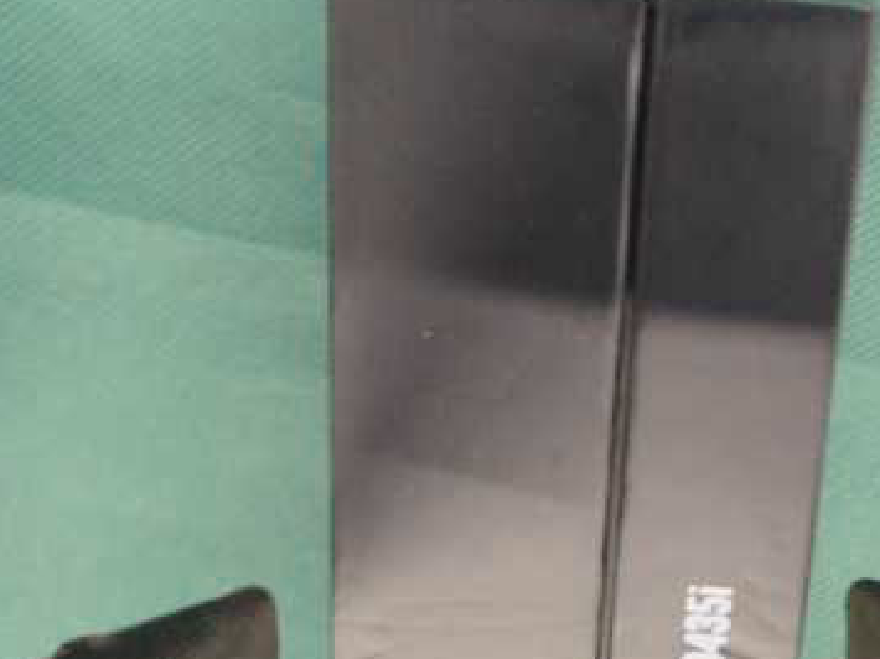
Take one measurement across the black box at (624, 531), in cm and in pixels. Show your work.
Real size ≈ 5.1 cm
Edges: (335, 531), (814, 531)
Size in the image = 814 - 335 = 479 px
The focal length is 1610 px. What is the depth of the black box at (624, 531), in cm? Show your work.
Depth = focal length × real size / size in the image = 1610 × 5.1 / 479 = 17.1 cm
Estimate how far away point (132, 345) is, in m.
0.262
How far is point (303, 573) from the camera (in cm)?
27.5
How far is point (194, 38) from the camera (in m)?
0.242
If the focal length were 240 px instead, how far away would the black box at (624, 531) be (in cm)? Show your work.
Depth = focal length × real size / size in the image = 240 × 5.1 / 479 = 2.6 cm
